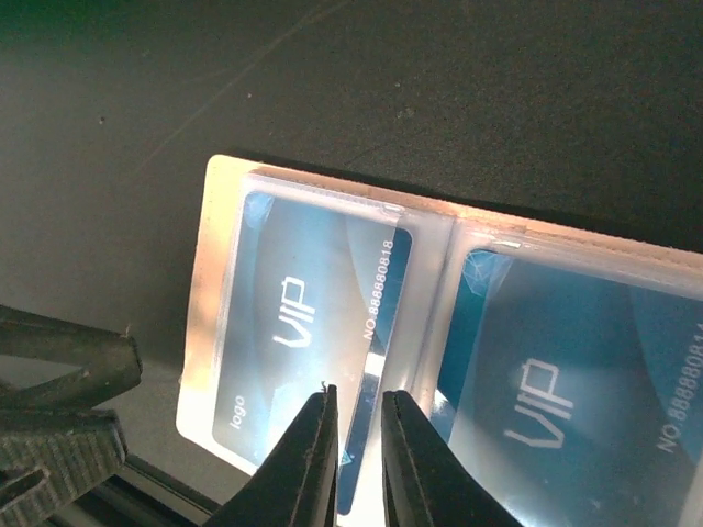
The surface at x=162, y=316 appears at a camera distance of 0.166 m.
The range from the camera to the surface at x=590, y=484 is 0.091 m.
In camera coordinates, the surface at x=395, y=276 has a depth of 0.111 m.
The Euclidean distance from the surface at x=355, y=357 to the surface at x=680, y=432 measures 0.072 m.
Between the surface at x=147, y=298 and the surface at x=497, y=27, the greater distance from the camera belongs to the surface at x=147, y=298.
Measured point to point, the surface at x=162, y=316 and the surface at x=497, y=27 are 0.147 m apart.
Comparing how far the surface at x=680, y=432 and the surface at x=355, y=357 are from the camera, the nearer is the surface at x=680, y=432.
